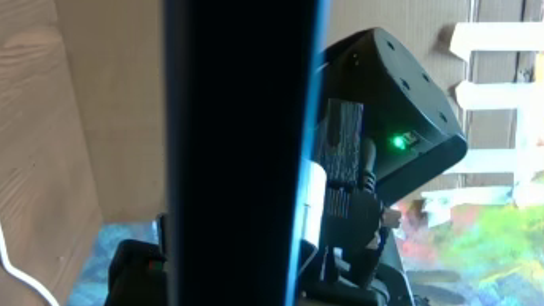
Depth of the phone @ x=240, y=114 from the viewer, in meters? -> 0.05
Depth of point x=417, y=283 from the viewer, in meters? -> 1.20
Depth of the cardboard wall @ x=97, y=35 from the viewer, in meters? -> 0.93
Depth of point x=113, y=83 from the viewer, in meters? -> 0.96
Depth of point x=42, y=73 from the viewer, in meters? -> 0.80
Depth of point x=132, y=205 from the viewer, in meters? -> 1.06
